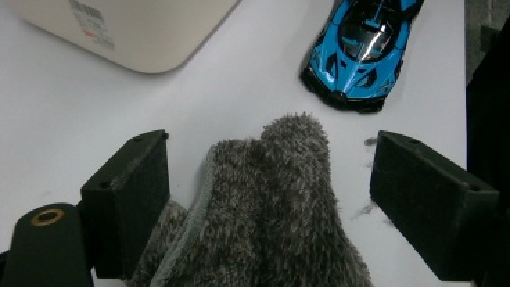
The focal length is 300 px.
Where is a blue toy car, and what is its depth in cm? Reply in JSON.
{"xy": [351, 71], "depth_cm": 22.6}
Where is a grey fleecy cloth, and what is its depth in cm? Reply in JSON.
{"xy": [259, 243], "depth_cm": 14.7}
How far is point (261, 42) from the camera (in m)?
0.264
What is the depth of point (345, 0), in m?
0.261
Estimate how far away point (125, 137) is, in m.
0.210
